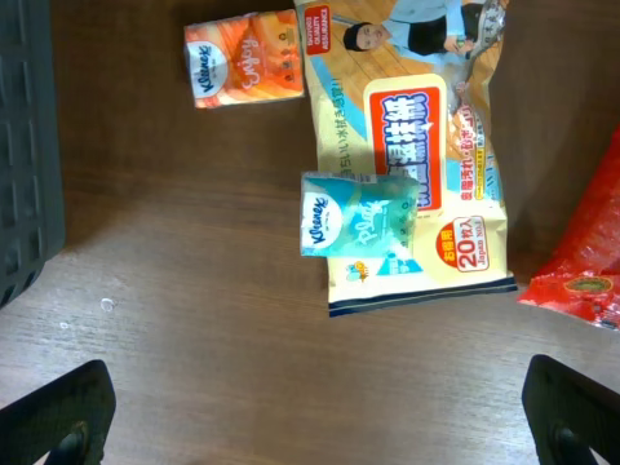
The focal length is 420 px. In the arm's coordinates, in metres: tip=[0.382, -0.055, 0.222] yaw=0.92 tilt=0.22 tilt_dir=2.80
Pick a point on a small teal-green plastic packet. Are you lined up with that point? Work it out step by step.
Small teal-green plastic packet: at (359, 207)
Spot straight below the gripper: (338, 219)
Gap right in the image ≈ 0.013 m
Gap up in the image ≈ 0.008 m
Image right, in the arm's axes = (cos(yaw), sin(yaw)) = (cos(0.92), sin(0.92)) = (0.606, 0.796)
Image up, in the arm's axes = (-sin(yaw), cos(yaw)) = (-0.796, 0.606)
Move = gap right * image right + gap up * image up = 0.013 * (0.606, 0.796) + 0.008 * (-0.796, 0.606) = (0.002, 0.015) m
New position = tip + move = (0.382, -0.055) + (0.002, 0.015) = (0.384, -0.040) m
Length of the move = sqrt(0.002^2 + 0.015^2) = 0.015 m
Lined up (within 0.02 m)? 0.015 < 0.02, so yes
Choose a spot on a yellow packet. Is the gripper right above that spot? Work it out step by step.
Yellow packet: at (402, 56)
Spot straight below the gripper: (338, 219)
Gap right in the image ≈ 0.036 m
Gap up in the image ≈ 0.098 m
Image right, in the arm's axes = (cos(yaw), sin(yaw)) = (cos(0.92), sin(0.92)) = (0.606, 0.796)
Image up, in the arm's axes = (-sin(yaw), cos(yaw)) = (-0.796, 0.606)
Move = gap right * image right + gap up * image up = 0.036 * (0.606, 0.796) + 0.098 * (-0.796, 0.606) = (-0.056, 0.088) m
New position = tip + move = (0.382, -0.055) + (-0.056, 0.088) = (0.326, 0.033) m
Length of the move = sqrt((-0.056)^2 + 0.088^2) = 0.104 m
Lined up (within 0.02 m)? 0.104 >= 0.02, so no
